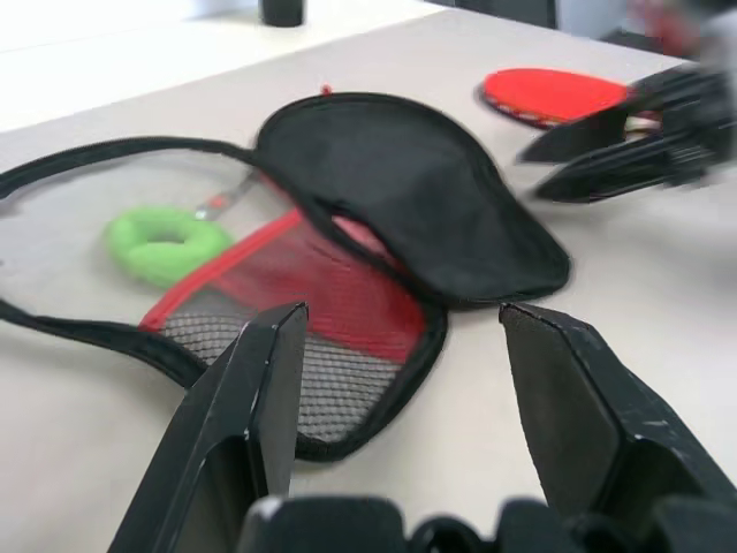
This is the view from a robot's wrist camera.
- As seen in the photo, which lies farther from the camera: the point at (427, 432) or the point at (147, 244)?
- the point at (147, 244)
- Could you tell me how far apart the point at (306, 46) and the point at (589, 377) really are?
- roughly 22.6 in
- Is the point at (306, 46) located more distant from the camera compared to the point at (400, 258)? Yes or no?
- yes
